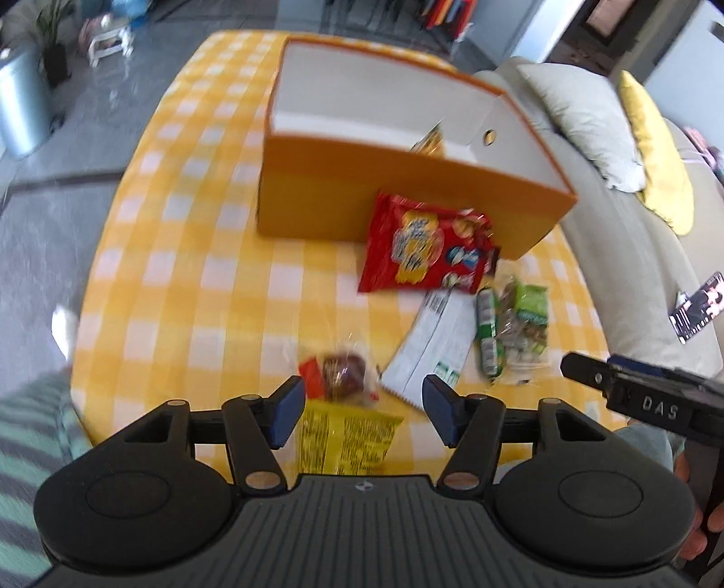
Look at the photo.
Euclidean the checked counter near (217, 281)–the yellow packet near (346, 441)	0.161 m
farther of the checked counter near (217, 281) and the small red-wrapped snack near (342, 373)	the checked counter
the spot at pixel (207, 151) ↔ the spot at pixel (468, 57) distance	2.663 m
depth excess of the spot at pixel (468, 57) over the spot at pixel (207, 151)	1.730 m
